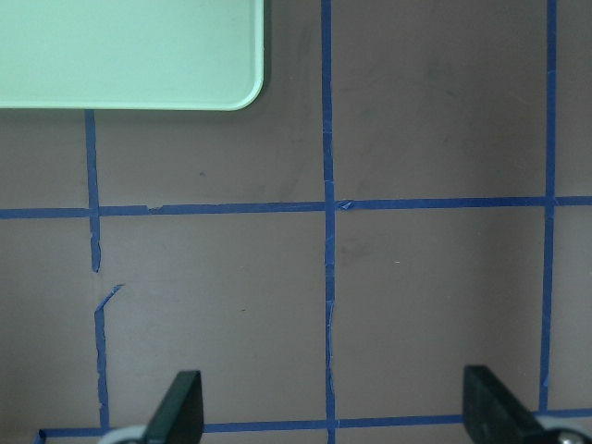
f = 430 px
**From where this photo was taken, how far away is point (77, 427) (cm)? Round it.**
approximately 46 cm

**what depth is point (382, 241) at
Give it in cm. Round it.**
approximately 46 cm

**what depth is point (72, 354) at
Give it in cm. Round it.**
approximately 45 cm

